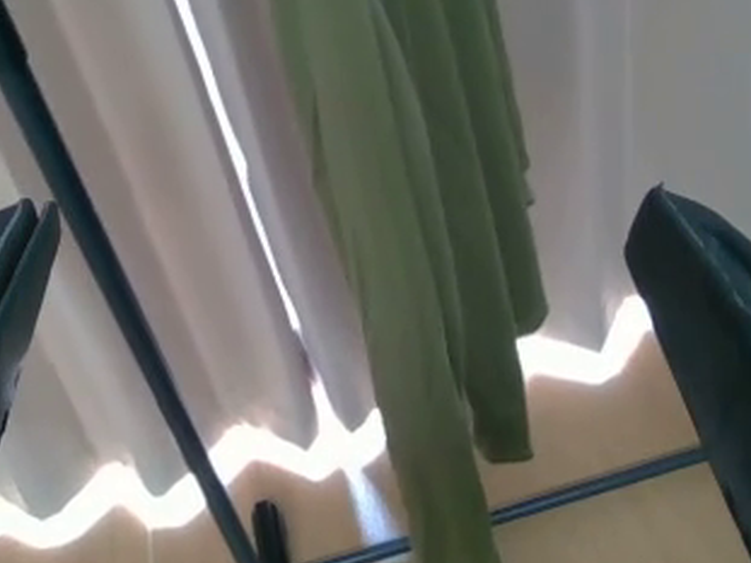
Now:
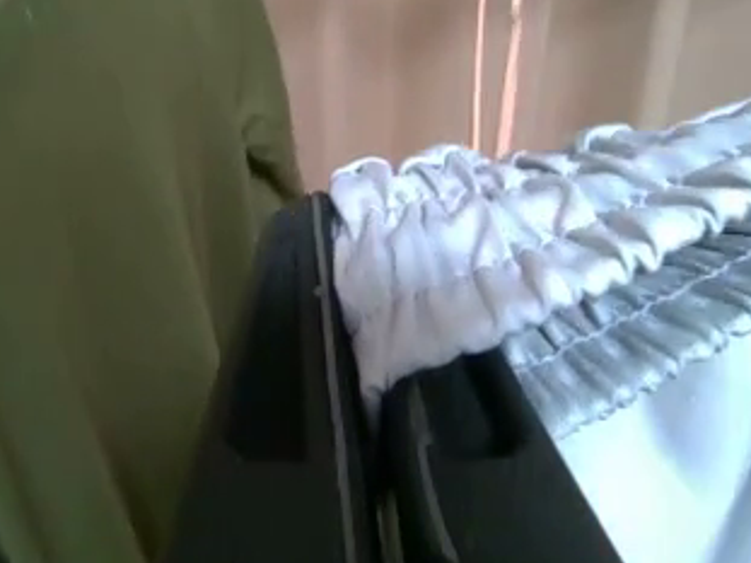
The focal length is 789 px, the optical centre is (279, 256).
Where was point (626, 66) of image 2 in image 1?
out of view
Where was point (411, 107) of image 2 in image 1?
out of view
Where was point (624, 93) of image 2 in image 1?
out of view
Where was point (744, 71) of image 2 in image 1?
out of view
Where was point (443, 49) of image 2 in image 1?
out of view
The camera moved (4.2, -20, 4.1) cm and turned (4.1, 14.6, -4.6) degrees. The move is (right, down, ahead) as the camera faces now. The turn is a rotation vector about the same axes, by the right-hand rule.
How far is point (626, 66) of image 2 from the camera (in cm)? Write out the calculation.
Match in image 1: out of view, so can't triangulate
Depth by eye: about 77.6 cm
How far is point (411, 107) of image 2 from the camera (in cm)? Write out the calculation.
Match in image 1: out of view, so can't triangulate
Depth by eye: about 75.2 cm
